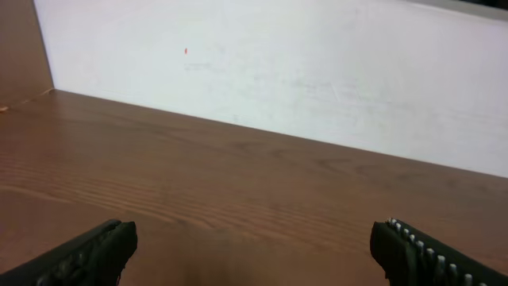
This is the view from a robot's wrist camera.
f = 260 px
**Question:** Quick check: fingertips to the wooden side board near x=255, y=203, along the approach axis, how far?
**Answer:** 296 mm in the pointing direction.

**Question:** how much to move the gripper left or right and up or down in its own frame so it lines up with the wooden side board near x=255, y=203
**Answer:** Move the gripper 1 mm to the left and 228 mm down.

